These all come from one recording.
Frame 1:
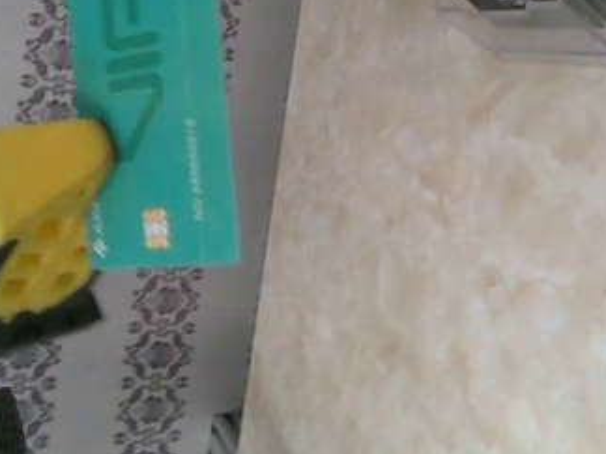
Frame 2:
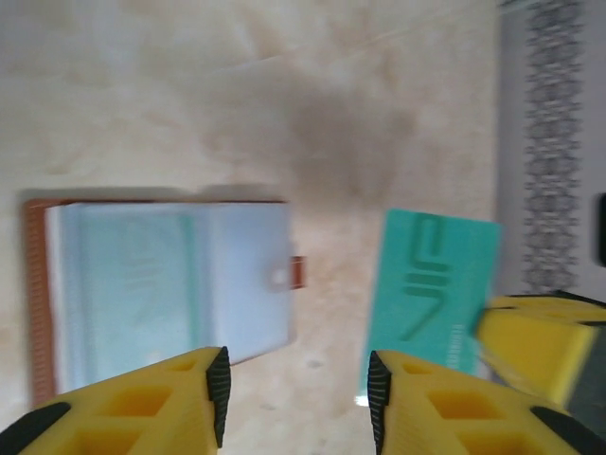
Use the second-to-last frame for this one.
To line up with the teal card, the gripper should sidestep left.
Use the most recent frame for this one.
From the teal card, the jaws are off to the left as seen in the photo.
